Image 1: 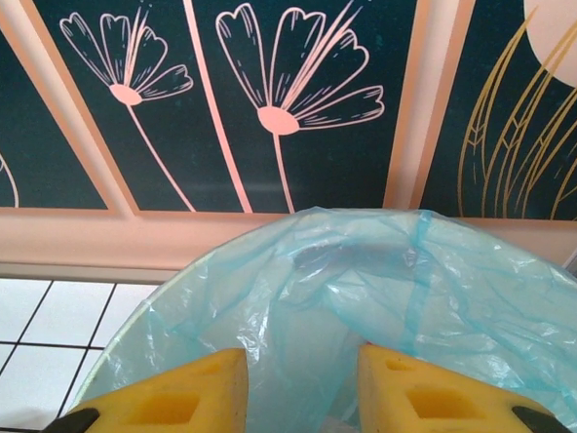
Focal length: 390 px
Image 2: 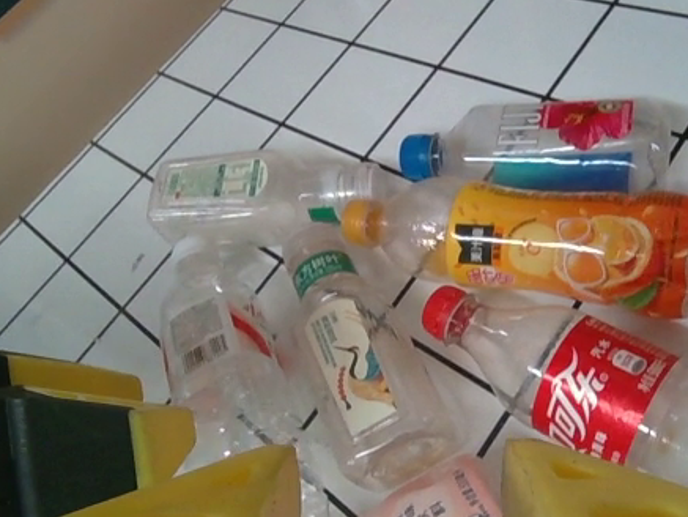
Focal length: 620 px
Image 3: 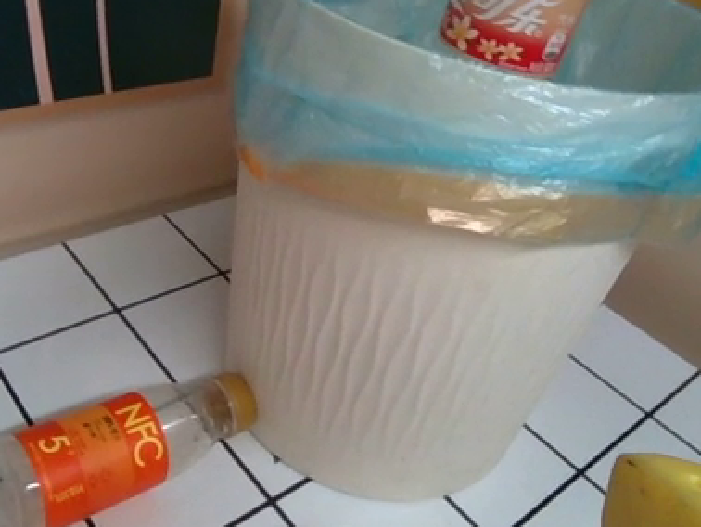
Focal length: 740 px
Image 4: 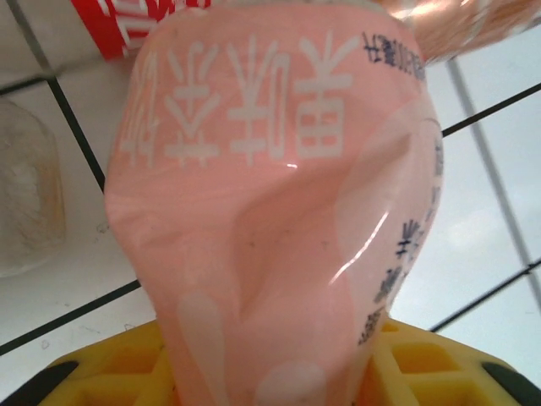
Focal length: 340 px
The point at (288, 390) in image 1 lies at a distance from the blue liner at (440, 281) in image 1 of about 0.110 m.
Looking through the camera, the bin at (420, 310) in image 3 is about 0.364 m away.
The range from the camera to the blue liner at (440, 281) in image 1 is 0.226 m.
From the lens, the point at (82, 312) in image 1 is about 0.531 m away.
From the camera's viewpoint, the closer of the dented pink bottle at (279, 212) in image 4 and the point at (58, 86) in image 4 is the dented pink bottle at (279, 212) in image 4.
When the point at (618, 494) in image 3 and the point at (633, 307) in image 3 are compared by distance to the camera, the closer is the point at (618, 494) in image 3.
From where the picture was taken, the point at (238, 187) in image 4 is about 0.056 m away.
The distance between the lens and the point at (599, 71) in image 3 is 0.482 m.
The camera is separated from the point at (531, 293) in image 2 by 0.343 m.
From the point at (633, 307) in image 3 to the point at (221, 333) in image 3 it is 0.422 m.
